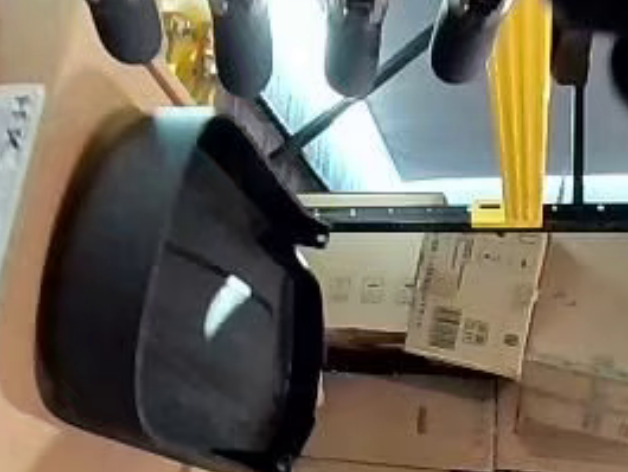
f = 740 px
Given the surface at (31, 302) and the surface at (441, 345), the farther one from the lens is the surface at (441, 345).
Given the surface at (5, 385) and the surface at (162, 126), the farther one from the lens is the surface at (162, 126).
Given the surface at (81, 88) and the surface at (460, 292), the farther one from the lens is the surface at (460, 292).
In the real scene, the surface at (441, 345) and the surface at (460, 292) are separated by 4.4 inches, point to point.
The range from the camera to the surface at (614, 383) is 64.2 inches.
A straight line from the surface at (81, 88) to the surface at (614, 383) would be 62.8 inches long.
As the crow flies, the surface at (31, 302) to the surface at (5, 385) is 1.1 inches.
